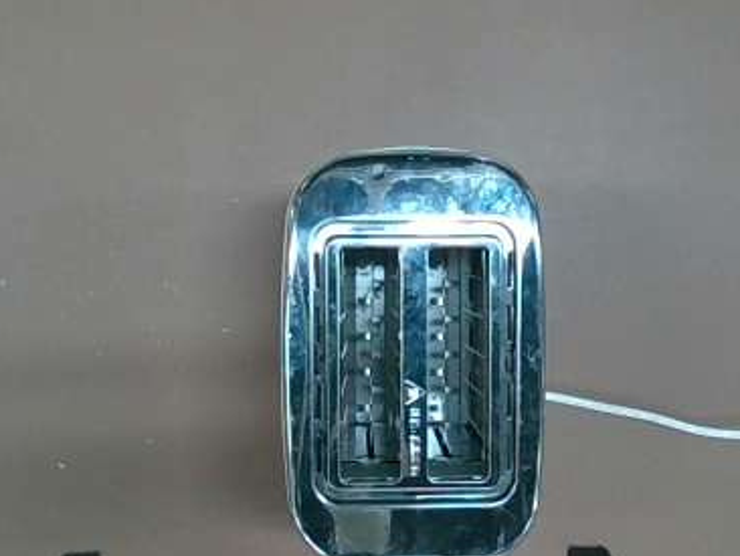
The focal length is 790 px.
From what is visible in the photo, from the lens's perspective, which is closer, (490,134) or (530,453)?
(530,453)

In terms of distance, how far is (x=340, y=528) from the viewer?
0.460 meters

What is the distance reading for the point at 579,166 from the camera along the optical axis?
636 millimetres

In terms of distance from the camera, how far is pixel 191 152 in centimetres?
63.3

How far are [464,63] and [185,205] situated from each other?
25.3cm

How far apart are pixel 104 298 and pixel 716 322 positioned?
1.648 ft

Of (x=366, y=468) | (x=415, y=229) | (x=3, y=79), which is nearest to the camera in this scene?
(x=415, y=229)

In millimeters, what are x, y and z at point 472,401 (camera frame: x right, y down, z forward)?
(68, 81, 515)

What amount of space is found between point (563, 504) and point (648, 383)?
123mm

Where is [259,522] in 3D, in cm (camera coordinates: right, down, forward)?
(-9.0, 20.1, 64.3)

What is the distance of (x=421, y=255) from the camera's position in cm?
45.6

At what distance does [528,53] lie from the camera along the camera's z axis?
634 millimetres

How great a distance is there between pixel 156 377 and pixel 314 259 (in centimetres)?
24.8

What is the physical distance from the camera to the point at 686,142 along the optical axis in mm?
636

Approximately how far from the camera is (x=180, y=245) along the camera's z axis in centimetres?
63.5

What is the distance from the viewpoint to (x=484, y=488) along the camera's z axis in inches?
18.26

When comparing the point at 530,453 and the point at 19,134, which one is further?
the point at 19,134

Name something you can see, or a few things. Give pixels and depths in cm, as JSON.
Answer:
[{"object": "toaster", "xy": [411, 387], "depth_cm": 46.2}]
